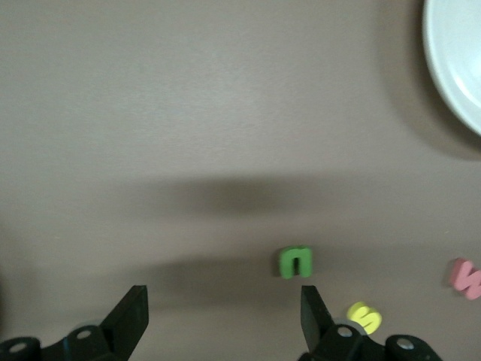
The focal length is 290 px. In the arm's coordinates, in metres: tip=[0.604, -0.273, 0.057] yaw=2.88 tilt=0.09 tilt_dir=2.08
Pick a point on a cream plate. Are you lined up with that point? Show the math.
Cream plate: pixel (451, 68)
Spot straight below the gripper: (224, 250)
Error right in the image ~ 0.172 m
Error up in the image ~ 0.136 m
Image right, in the arm's axes = (cos(yaw), sin(yaw)) = (cos(2.88), sin(2.88)) = (-0.966, 0.259)
Image up, in the arm's axes = (-sin(yaw), cos(yaw)) = (-0.259, -0.966)
Move = error right * image right + error up * image up = 0.172 * (-0.966, 0.259) + 0.136 * (-0.259, -0.966) = (-0.201, -0.087) m
Goal = tip + move = (0.604, -0.273) + (-0.201, -0.087) = (0.403, -0.360) m
Distance to move = sqrt((-0.201)**2 + (-0.087)**2) = 0.219 m
Lined up (within 0.02 m)? 0.219 >= 0.02, so no
